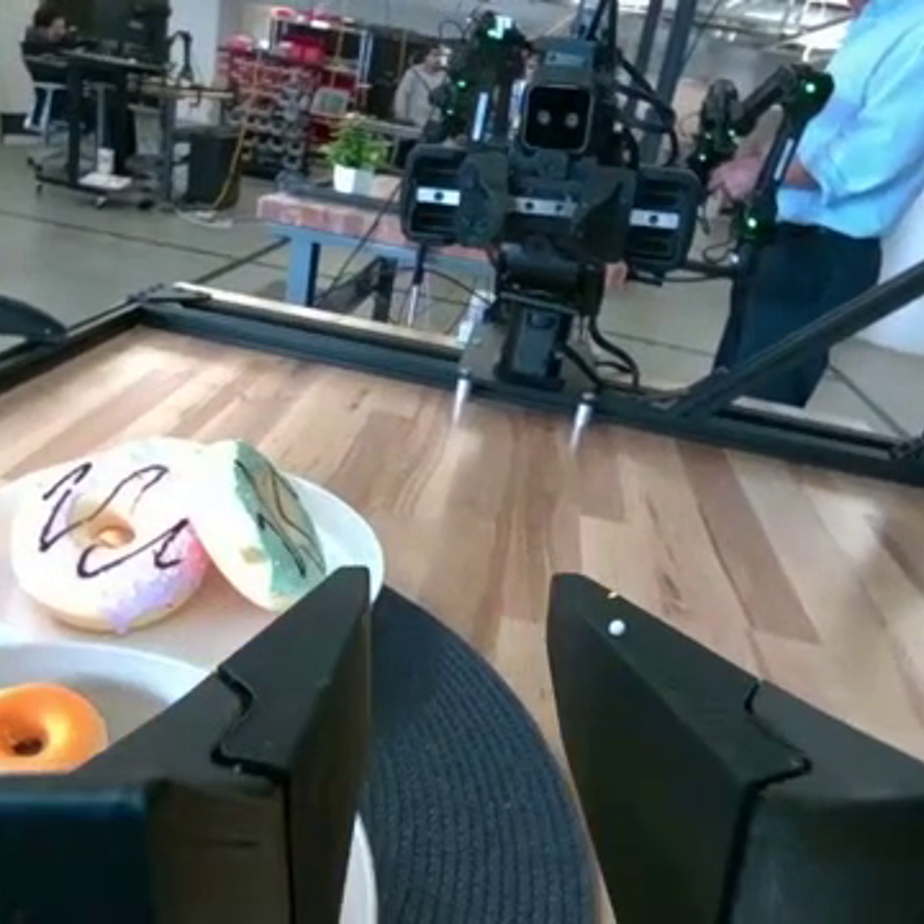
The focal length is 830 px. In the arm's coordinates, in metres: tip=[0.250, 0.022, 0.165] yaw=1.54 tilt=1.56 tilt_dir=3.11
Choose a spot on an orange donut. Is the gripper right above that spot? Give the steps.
Orange donut: at (24, 730)
Spot straight below the gripper: below the image
Error right in the image ≈ -0.115 m
Error up in the image ≈ 0.129 m
Image right, in the arm's axes = (cos(yaw), sin(yaw)) = (cos(1.54), sin(1.54)) = (0.031, 1.000)
Image up, in the arm's axes = (-sin(yaw), cos(yaw)) = (-1.000, 0.031)
Move = error right × image right + error up × image up = -0.115 × (0.031, 1.000) + 0.129 × (-1.000, 0.031) = (-0.133, -0.111) m
Target = tip + move = (0.250, 0.022) + (-0.133, -0.111) = (0.117, -0.089) m
Distance to move = √((-0.133)² + (-0.111)²) = 0.173 m
Lined up (within 0.02 m)? 0.173 ≥ 0.02, so no
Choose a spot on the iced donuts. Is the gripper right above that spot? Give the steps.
Iced donuts: at (160, 532)
Spot straight below the gripper: below the image
Error right in the image ≈ -0.101 m
Error up in the image ≈ 0.236 m
Image right, in the arm's axes = (cos(yaw), sin(yaw)) = (cos(1.54), sin(1.54)) = (0.031, 1.000)
Image up, in the arm's axes = (-sin(yaw), cos(yaw)) = (-1.000, 0.031)
Move = error right × image right + error up × image up = -0.101 × (0.031, 1.000) + 0.236 × (-1.000, 0.031) = (-0.239, -0.094) m
Target = tip + move = (0.250, 0.022) + (-0.239, -0.094) = (0.011, -0.072) m
Distance to move = √((-0.239)² + (-0.094)²) = 0.257 m
Lined up (within 0.02 m)? 0.257 ≥ 0.02, so no
